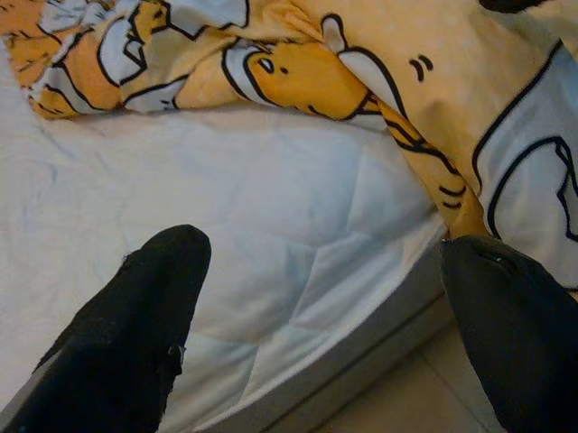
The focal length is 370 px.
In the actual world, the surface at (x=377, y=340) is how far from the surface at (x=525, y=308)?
About 521 mm.
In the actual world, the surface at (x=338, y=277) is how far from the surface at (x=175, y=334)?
About 298 mm.
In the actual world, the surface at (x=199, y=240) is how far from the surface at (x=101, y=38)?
About 458 mm.
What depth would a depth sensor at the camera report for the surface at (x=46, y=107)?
About 496 mm.
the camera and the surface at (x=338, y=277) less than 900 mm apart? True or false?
True.
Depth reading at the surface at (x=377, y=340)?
About 556 mm.
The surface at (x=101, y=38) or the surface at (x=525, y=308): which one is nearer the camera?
The surface at (x=525, y=308).
